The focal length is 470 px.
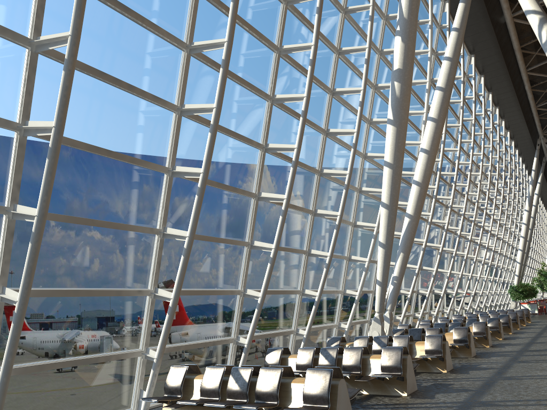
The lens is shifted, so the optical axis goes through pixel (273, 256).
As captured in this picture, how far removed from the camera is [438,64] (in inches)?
801

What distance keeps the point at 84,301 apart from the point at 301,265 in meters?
6.68

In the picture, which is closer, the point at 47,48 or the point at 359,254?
the point at 47,48

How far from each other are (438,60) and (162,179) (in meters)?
16.3

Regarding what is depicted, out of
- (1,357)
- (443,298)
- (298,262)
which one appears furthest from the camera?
(443,298)

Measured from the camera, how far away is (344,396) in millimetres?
6523

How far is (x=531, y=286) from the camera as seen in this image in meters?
41.4

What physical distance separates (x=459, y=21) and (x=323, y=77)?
22.7 feet

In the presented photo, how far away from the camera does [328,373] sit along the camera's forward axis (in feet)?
21.2

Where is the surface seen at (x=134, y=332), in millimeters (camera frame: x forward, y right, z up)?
(8442, -2485, -1367)

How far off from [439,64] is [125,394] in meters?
18.9

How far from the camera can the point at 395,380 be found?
29.1 ft

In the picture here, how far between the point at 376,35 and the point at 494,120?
20303mm

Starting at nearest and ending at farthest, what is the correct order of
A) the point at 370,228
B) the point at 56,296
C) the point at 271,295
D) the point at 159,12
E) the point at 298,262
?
the point at 56,296 → the point at 159,12 → the point at 271,295 → the point at 298,262 → the point at 370,228

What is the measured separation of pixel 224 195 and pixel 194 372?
373 cm

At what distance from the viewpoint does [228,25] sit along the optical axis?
7905 millimetres

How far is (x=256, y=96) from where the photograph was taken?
34.0 feet

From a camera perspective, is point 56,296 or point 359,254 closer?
point 56,296

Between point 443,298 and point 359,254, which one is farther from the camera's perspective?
point 443,298

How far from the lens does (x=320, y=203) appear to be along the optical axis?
1339 centimetres

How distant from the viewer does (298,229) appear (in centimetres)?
1260

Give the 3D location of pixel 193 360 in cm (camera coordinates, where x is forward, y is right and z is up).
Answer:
(983, -168, -217)

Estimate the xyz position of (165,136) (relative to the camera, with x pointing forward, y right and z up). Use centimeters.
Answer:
(840, -193, 214)
